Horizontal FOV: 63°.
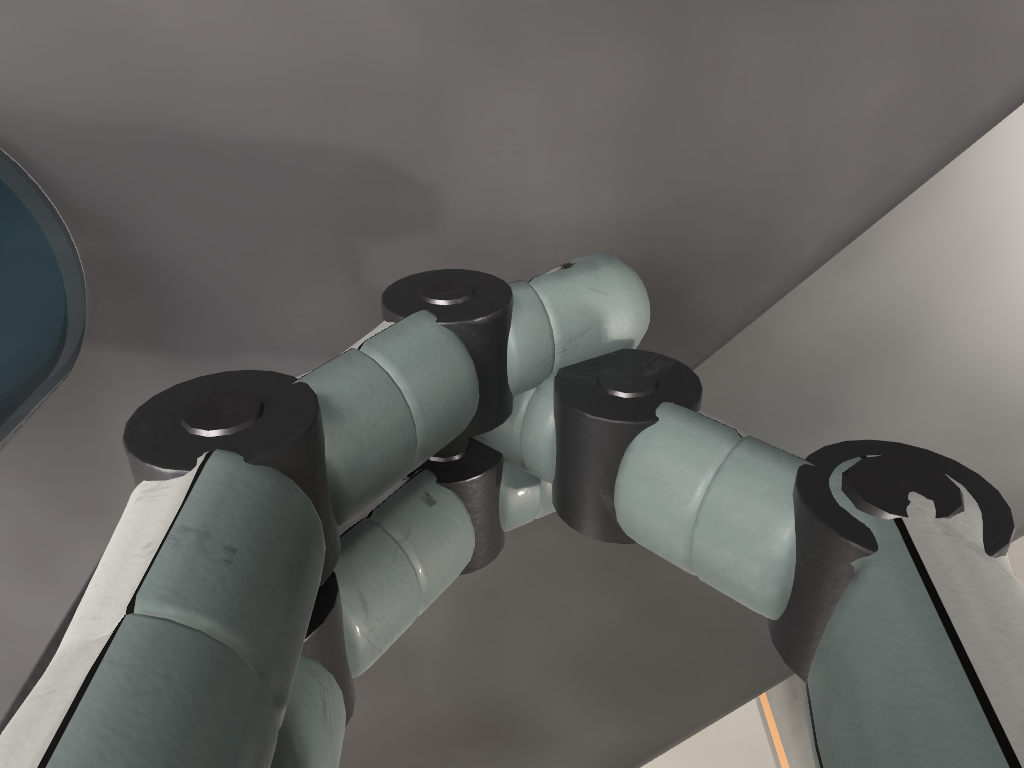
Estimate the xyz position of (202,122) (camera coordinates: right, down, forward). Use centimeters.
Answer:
(-4.8, -4.1, 13.1)

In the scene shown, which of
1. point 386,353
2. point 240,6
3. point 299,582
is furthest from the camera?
point 240,6

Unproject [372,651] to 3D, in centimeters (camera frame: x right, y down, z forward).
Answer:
(-1.6, 3.0, 9.5)

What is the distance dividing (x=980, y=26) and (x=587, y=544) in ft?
0.41

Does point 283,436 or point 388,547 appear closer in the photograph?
point 283,436

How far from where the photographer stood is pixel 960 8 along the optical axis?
0.402 ft

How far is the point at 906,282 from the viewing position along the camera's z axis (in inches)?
6.32

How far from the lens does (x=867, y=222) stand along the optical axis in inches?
5.52

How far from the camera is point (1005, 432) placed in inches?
7.00

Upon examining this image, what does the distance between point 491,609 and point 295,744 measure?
0.13m

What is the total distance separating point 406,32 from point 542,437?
0.212 feet

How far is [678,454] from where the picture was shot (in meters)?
0.09

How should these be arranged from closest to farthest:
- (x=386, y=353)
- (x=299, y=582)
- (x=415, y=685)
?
(x=299, y=582), (x=386, y=353), (x=415, y=685)

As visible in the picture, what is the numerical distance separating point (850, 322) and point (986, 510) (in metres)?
0.09

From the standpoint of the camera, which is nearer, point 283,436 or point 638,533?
point 283,436

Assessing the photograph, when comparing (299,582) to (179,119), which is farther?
(179,119)

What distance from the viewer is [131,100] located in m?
0.13

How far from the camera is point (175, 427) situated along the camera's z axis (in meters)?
0.08

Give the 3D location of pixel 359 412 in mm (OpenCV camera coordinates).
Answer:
(-15, 3, 83)

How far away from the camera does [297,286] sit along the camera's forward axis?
0.14 meters

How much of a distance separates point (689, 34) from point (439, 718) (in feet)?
0.59

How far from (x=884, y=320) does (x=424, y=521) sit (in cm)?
10.8

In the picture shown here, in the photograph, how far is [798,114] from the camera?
13.0 centimetres
